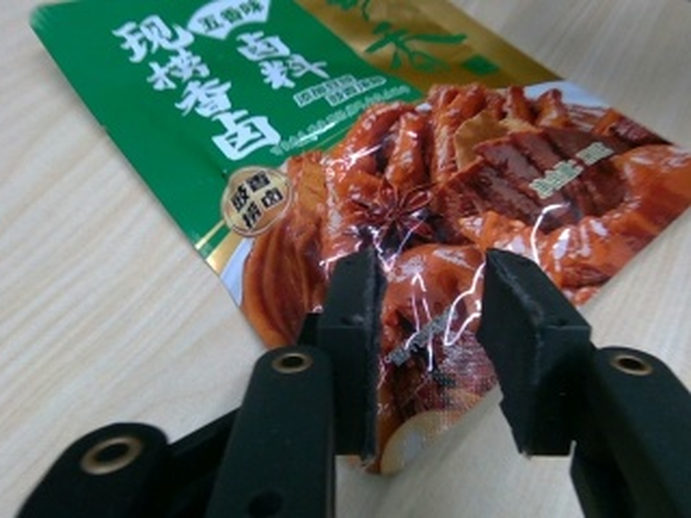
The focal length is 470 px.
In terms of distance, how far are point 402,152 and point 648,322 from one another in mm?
96

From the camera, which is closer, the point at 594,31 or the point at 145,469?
the point at 145,469

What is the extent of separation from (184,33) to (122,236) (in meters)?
0.101

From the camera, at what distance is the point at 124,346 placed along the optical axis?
142mm

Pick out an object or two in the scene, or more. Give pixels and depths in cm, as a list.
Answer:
- sauce packet (407, 184): 15.5 cm

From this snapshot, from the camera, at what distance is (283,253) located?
147 millimetres

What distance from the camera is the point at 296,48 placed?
20.4 cm

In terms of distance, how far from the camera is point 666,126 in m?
0.178

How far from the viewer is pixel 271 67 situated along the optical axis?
0.194m

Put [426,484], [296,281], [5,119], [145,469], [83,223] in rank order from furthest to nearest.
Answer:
[5,119] > [83,223] > [296,281] > [426,484] > [145,469]

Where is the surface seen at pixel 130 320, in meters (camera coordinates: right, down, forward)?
(-0.064, 0.018, 0.146)

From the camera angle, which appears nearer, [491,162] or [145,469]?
[145,469]

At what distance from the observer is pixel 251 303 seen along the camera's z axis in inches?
5.66

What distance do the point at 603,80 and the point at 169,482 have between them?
21.7cm

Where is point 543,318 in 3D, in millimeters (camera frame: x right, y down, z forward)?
(32, 10, 73)

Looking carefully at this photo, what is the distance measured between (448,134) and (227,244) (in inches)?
3.34

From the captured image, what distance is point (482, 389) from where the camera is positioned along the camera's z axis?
0.121 meters

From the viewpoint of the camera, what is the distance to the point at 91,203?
0.172m
